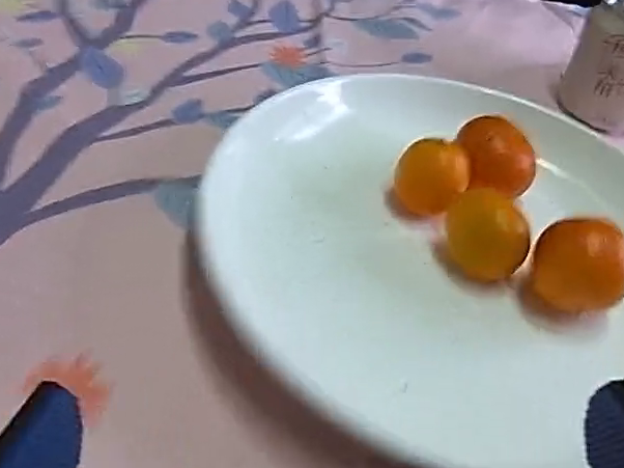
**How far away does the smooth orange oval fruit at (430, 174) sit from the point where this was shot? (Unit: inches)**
11.4 in, roughly.

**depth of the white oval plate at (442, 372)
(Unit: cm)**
Approximately 23.7 cm.

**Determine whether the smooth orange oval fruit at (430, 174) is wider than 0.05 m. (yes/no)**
no

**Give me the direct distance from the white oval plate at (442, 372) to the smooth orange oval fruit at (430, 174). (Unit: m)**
Close to 0.094 m.

